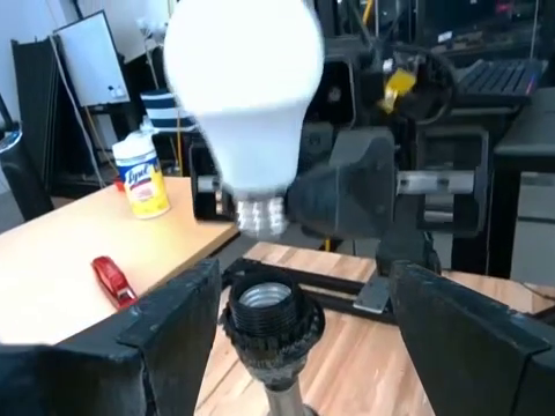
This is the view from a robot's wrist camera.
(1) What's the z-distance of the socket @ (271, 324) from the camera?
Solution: 147 mm
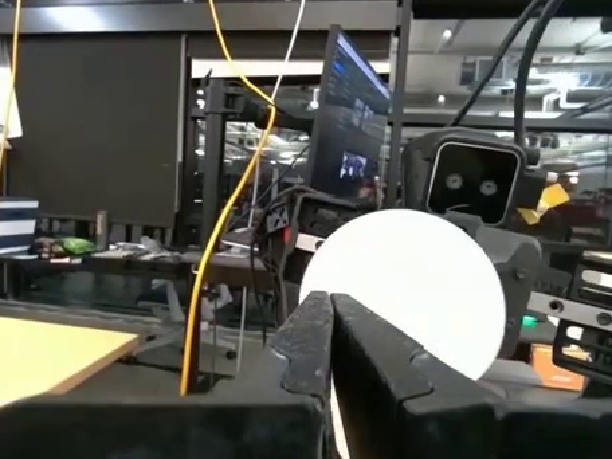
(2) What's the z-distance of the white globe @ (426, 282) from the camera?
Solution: 147 mm
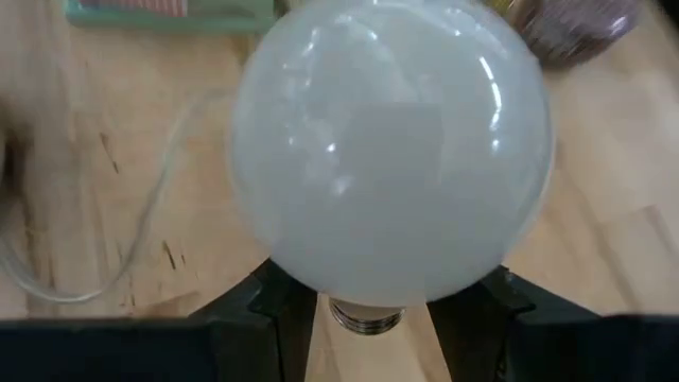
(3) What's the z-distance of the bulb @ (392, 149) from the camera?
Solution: 57 mm
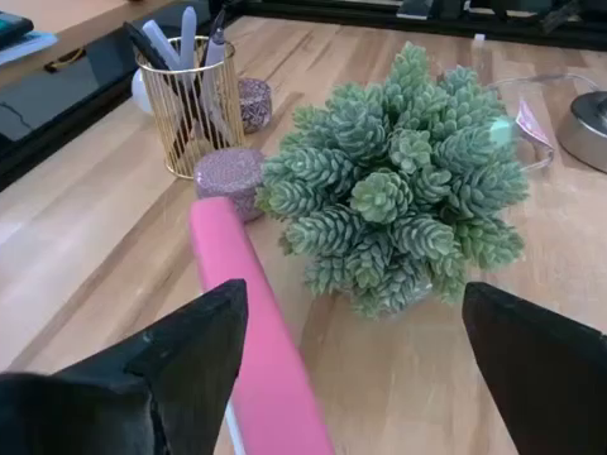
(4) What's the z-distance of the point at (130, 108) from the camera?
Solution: 498 mm
